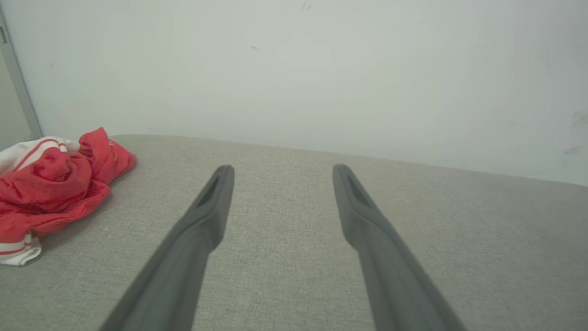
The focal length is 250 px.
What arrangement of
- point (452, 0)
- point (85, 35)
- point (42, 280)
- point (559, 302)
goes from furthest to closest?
point (85, 35) > point (452, 0) > point (559, 302) > point (42, 280)

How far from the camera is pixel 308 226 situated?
0.962 ft

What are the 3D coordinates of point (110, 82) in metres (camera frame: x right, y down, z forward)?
(-0.467, -0.211, 0.609)

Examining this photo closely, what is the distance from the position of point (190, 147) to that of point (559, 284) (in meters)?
0.54

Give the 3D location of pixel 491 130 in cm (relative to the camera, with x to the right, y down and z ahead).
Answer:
(50.3, -9.0, 62.1)

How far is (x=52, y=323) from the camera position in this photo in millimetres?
184

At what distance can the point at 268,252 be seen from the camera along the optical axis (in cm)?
25.8

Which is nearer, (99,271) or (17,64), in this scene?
(99,271)

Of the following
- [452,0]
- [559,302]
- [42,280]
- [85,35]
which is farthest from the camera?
[85,35]

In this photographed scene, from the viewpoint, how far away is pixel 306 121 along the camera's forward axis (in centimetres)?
63.2

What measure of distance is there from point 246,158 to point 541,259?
41.7cm

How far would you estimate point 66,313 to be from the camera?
191 millimetres

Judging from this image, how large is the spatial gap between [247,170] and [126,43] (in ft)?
1.53

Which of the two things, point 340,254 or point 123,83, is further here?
point 123,83

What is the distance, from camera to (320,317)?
0.692ft

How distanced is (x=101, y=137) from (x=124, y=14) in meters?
0.38

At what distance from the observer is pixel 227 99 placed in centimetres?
61.4

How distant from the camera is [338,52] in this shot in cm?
55.0

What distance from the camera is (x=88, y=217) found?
0.906ft

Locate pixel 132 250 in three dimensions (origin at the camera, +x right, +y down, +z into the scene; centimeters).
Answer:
(-16.0, 8.4, 24.4)

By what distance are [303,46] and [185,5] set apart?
0.27m

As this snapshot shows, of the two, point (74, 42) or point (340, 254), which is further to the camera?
point (74, 42)

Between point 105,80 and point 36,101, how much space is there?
0.797 ft
